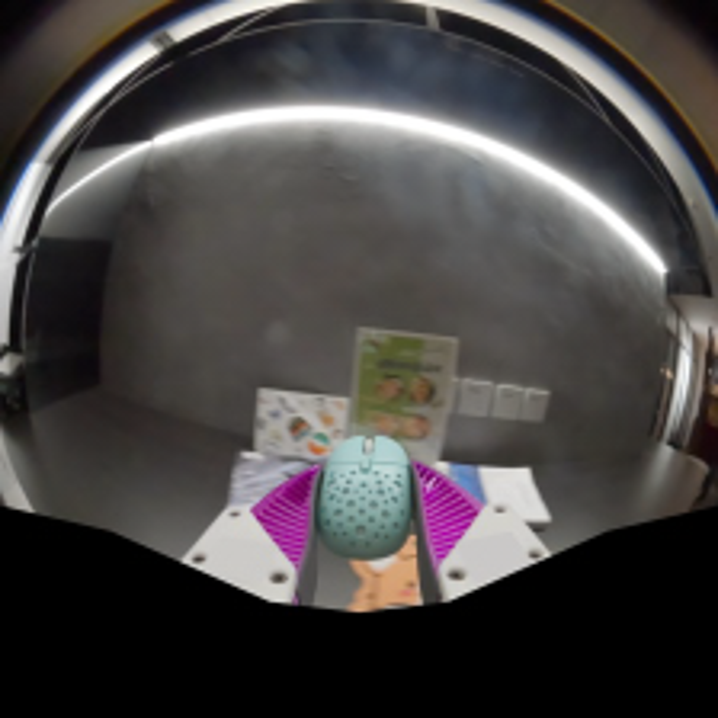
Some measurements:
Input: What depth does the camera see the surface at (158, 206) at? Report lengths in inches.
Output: 24.0 inches.
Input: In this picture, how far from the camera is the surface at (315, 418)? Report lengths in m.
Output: Roughly 0.641 metres.
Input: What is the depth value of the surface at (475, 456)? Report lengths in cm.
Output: Its depth is about 68.8 centimetres.
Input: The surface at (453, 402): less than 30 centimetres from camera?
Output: No.
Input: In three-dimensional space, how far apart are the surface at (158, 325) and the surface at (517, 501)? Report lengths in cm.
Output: Roughly 101.3 centimetres.
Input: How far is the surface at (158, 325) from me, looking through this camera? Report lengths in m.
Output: Around 0.648 metres.
